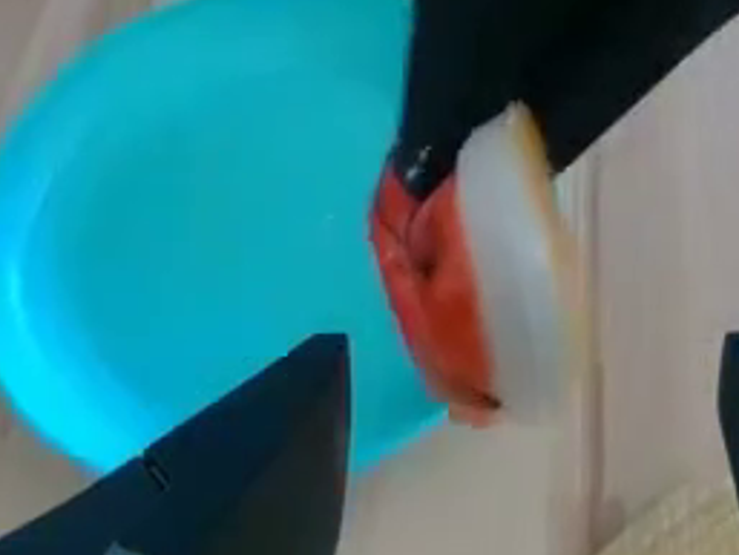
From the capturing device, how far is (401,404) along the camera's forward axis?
29.4cm

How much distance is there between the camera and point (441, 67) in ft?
0.418

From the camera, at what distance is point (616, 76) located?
0.129m

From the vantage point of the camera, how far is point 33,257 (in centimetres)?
33.4

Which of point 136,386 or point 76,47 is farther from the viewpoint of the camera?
point 76,47

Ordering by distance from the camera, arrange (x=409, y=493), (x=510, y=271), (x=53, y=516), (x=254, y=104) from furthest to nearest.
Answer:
(x=254, y=104), (x=409, y=493), (x=510, y=271), (x=53, y=516)

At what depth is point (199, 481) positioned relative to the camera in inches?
2.86

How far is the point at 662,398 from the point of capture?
0.958 ft

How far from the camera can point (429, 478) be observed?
11.50 inches

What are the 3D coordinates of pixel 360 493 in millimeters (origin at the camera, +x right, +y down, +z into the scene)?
(-2, 66, 293)

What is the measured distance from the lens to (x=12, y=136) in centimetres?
34.5

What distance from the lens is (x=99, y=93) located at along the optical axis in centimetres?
35.8

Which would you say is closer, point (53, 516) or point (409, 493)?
point (53, 516)

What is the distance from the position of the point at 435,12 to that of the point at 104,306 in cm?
23.3

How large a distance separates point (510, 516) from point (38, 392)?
150 mm

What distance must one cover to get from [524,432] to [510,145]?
0.184 metres

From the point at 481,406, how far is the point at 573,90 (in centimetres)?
4.7

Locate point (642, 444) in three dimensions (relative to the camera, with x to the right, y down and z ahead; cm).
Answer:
(8.5, 5.2, 28.6)

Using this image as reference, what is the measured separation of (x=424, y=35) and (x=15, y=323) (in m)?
0.231

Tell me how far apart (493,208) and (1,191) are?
10.23 inches

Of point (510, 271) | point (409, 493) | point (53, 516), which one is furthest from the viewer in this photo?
point (409, 493)

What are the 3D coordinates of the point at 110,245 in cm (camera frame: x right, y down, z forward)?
(-9.0, -1.2, 34.2)
